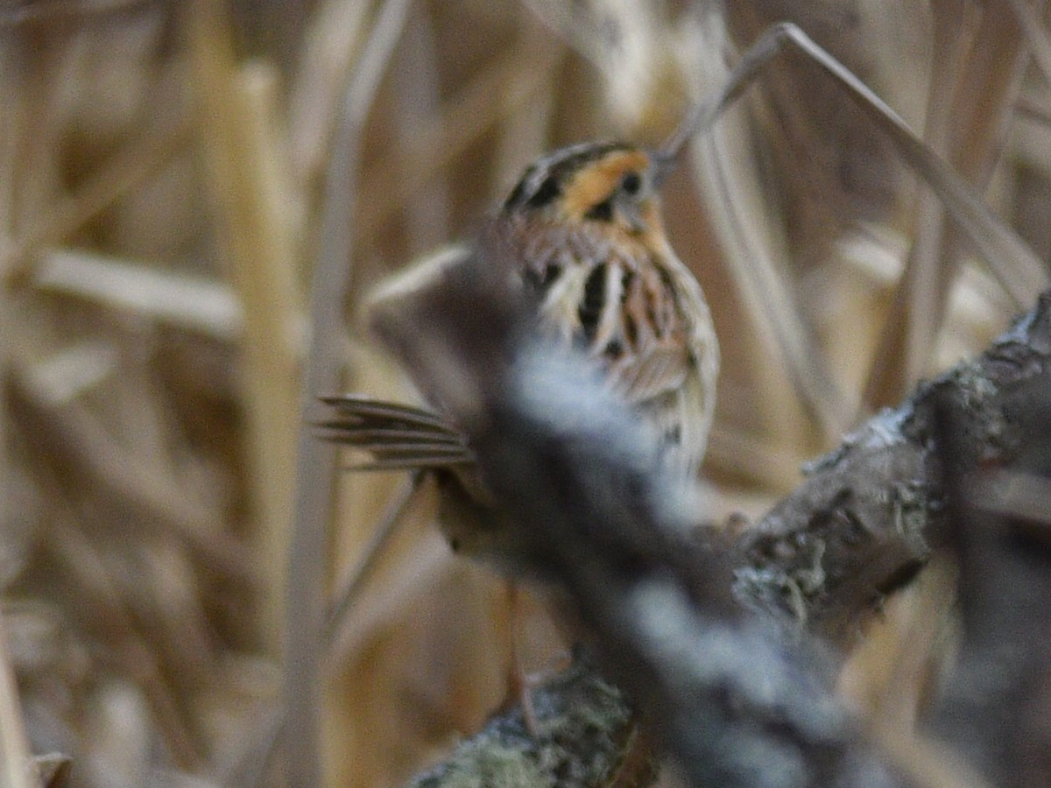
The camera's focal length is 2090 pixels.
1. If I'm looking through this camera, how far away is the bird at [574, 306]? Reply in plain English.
The bird at [574, 306] sits about 0.441 m away.
